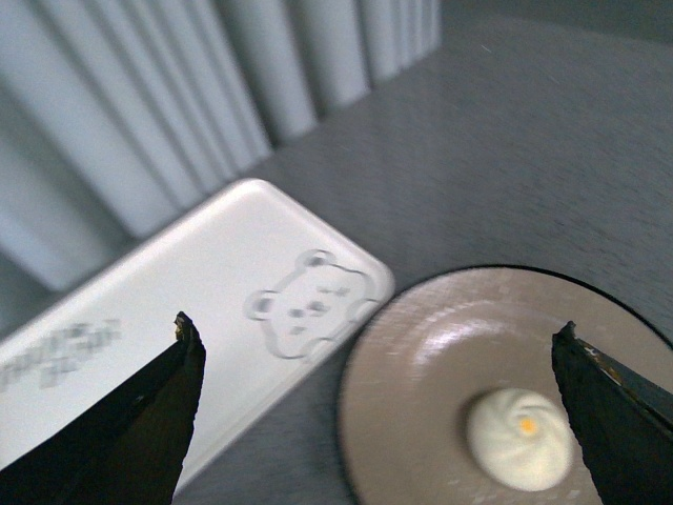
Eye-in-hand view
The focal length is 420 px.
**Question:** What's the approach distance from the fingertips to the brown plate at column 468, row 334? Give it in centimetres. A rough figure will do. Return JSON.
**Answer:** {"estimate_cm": 17}

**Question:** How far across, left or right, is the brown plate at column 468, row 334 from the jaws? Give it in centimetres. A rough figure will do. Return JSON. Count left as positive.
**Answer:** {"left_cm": -9}

